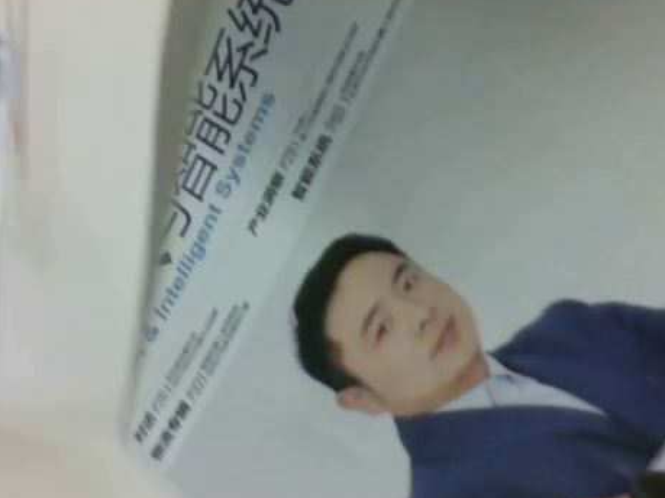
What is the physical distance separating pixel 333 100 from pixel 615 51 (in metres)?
0.090

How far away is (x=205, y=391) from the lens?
30.5 centimetres

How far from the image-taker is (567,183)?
0.797 ft

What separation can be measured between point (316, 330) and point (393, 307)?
0.095 feet

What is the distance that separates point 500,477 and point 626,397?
0.137 feet

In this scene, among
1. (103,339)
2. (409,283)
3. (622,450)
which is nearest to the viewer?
(622,450)

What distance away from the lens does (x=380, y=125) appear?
0.913 feet

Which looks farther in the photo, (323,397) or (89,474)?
(89,474)

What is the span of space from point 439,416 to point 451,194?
0.066 meters

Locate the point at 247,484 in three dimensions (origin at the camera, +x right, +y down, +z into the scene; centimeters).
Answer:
(-2.9, 7.9, 29.1)

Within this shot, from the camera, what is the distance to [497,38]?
0.852 ft

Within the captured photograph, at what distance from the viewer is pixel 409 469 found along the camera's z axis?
0.847ft

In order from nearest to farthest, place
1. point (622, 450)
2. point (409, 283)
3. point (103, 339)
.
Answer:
1. point (622, 450)
2. point (409, 283)
3. point (103, 339)

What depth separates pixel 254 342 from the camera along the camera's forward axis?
0.968 ft

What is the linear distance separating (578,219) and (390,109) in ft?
0.233

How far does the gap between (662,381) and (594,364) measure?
0.70 inches

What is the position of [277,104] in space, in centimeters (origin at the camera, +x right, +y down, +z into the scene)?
(-1.8, -4.8, 29.8)

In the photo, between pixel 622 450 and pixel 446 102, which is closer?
pixel 622 450

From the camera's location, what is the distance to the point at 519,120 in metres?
0.253

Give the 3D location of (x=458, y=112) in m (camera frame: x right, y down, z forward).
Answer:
(0.037, -0.041, 0.264)

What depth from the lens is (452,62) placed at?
267 mm

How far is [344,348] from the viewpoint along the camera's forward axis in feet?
0.906

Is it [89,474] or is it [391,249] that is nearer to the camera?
[391,249]
